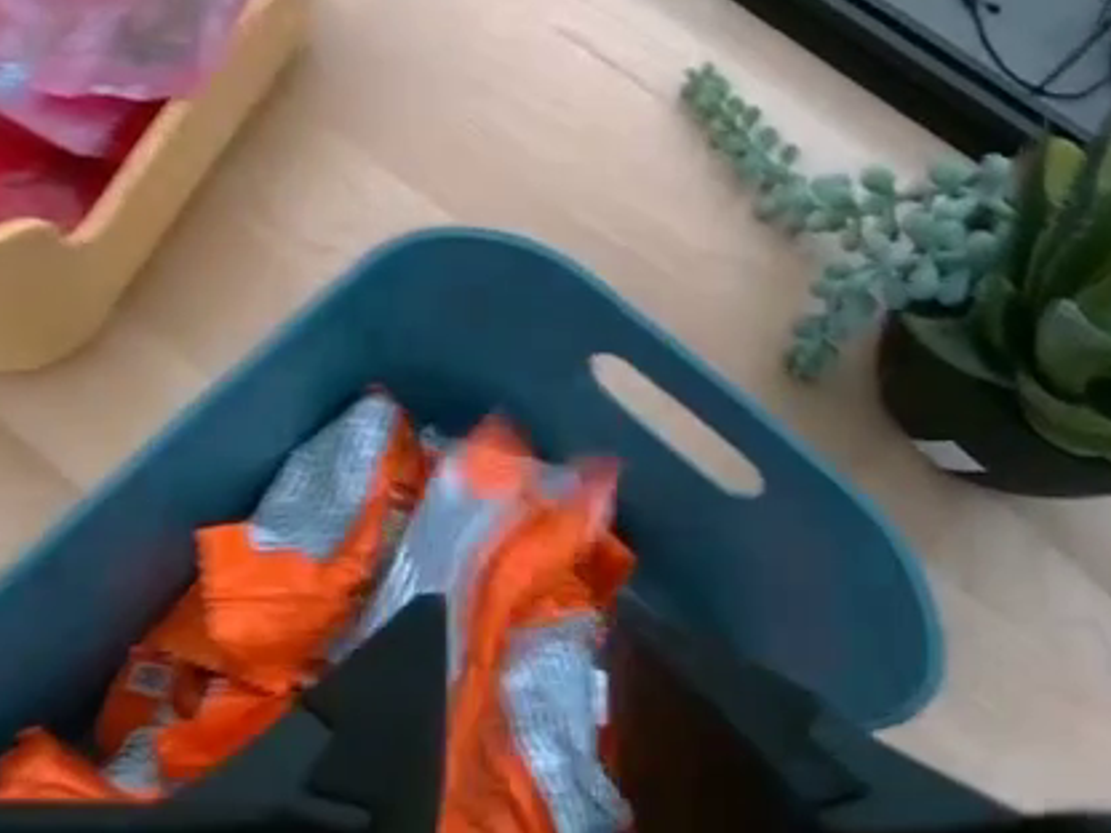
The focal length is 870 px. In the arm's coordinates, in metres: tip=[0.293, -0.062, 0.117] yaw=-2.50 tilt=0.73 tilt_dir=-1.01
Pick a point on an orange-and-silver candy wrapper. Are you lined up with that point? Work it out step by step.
Orange-and-silver candy wrapper: pixel (514, 722)
Spot straight below the gripper: (469, 696)
Offset right in the picture ≈ 0.010 m
Offset up in the picture ≈ -0.005 m
Picture right, in the arm's axes = (cos(yaw), sin(yaw)) = (cos(-2.50), sin(-2.50)) = (-0.801, -0.598)
Picture up, in the arm's axes = (-sin(yaw), cos(yaw)) = (0.598, -0.801)
Move = offset right · picture right + offset up · picture up = 0.010 · (-0.801, -0.598) + (-0.005) · (0.598, -0.801) = (-0.011, -0.002) m
Target = tip + move = (0.293, -0.062) + (-0.011, -0.002) = (0.282, -0.064) m
Length of the move = √((-0.011)² + (-0.002)²) = 0.011 m
Lined up (within 0.02 m)? 0.011 < 0.02, so yes
